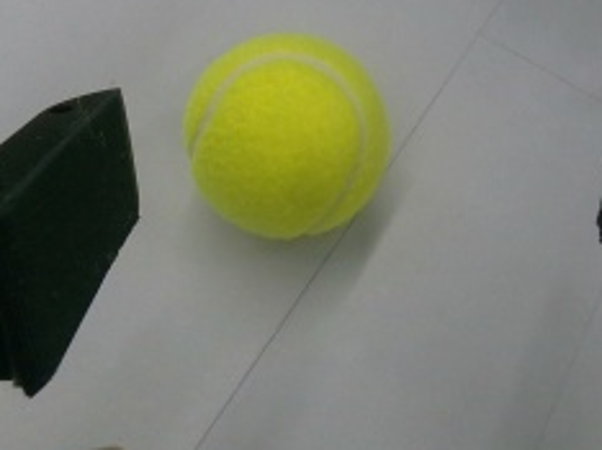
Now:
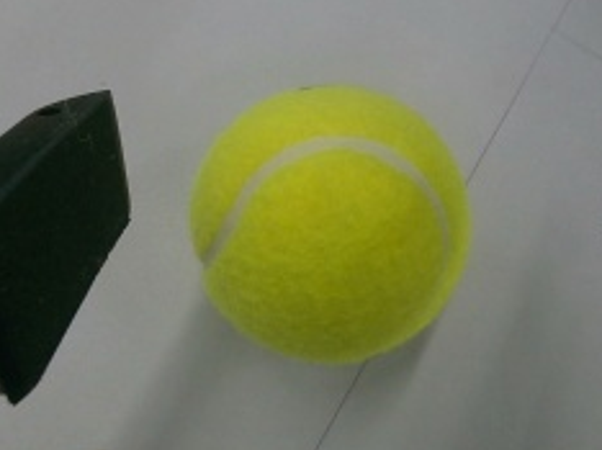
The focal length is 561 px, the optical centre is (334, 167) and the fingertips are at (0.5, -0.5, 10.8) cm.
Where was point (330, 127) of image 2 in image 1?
[292, 48]
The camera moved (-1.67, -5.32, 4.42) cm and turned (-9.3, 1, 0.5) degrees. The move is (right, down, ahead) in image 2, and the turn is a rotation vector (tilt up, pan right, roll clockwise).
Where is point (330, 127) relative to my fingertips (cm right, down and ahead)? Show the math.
Match in image 1: (292, 48)
Lens distortion: small
Corrected for the turn = (292, 48) rotated by (9.3, -1, -0.5) degrees = (278, -51)
Disparity in y = -51 - 127 = -178 px
Pixels from centre = -51 - 167 = -218 px
Depth = (focal length * move down - pixels from centre * move ahead) / disparity = (561 * (-5.32) - (-218) * 4.42) / (-178) = (-2984.52 - (-963.56)) / (-178) = -2020.96 / (-178) = 11.4 cm
Right of the camera = (x - centre x) * depth / focal length = (330 - 334) * 11.4 / 561 = -0.1 cm
Down from the camera = (y - centre y) * depth / focal length = (127 - 167) * 11.4 / 561 = -0.8 cm
Offset = (right, down, depth) - fingertips = (-0.1, -0.8, 11.4) - (0.5, -0.5, 10.8) = (-0.6, -0.3, 0.6) cm
Between the fingers? maybe
